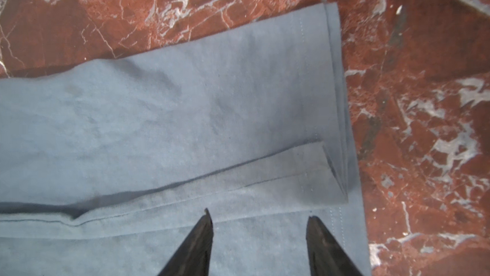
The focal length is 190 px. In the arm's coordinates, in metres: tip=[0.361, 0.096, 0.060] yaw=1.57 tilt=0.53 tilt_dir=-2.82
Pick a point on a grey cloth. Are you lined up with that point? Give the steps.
Grey cloth: pixel (212, 122)
Going straight down, the gripper lands at: (267, 190)
Gap right in the image ≈ -0.043 m
Gap up in the image ≈ 0.047 m
Image right, in the arm's axes = (cos(yaw), sin(yaw)) = (cos(1.57), sin(1.57)) = (0.001, 1.000)
Image up, in the arm's axes = (-sin(yaw), cos(yaw)) = (-1.000, 0.001)
Move = gap right × image right + gap up × image up = -0.043 × (0.001, 1.000) + 0.047 × (-1.000, 0.001) = (-0.047, -0.043) m
Goal = tip + move = (0.361, 0.096) + (-0.047, -0.043) = (0.314, 0.053) m
Length of the move = √((-0.047)² + (-0.043)²) = 0.064 m
Lined up (within 0.02 m)? 0.064 ≥ 0.02, so no
